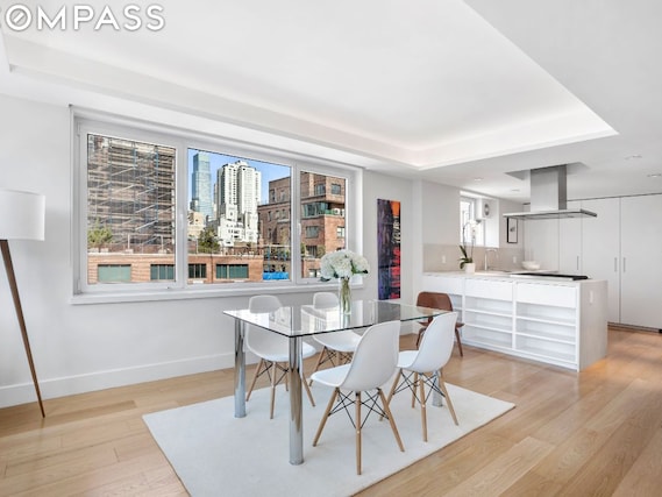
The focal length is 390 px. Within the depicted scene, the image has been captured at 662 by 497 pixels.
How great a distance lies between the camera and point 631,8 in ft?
5.52

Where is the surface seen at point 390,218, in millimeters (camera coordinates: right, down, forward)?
(835, -425, 5415)

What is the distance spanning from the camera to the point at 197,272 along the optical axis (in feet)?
13.0

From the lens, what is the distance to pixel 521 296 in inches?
175

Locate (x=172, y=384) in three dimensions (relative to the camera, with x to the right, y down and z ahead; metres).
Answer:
(-1.41, 1.21, 3.51)

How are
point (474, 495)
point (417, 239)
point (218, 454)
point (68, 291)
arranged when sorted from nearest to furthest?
1. point (474, 495)
2. point (218, 454)
3. point (68, 291)
4. point (417, 239)

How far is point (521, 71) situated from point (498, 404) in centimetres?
256

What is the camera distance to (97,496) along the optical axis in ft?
6.40

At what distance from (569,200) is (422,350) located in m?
6.34

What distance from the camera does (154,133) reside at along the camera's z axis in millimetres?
3675

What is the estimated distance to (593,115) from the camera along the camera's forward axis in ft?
11.6

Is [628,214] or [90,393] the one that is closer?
[90,393]

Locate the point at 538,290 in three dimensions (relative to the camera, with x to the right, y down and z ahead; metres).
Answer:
(2.34, 0.47, 4.30)

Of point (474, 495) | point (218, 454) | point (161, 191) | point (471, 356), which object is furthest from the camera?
point (471, 356)

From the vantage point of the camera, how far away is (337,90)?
330 cm

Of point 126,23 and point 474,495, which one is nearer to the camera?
point 474,495

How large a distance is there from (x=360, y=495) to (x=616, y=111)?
3145 millimetres

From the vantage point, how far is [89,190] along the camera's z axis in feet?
11.1

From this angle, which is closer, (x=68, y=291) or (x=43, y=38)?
(x=43, y=38)

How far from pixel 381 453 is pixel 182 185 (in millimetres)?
2973

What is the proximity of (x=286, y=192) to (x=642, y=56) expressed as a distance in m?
3.41

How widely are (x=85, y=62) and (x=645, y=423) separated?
15.8 ft

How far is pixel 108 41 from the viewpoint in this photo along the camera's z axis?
2643 mm
